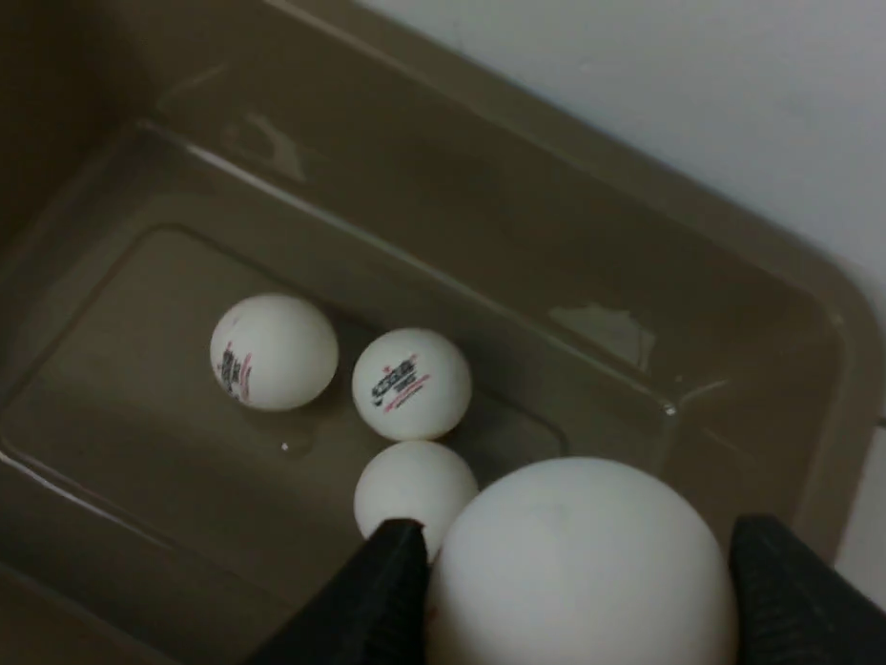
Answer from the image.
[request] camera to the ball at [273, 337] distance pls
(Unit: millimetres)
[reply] I'd say 276 mm.
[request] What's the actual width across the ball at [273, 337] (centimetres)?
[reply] 3.9 cm, roughly.
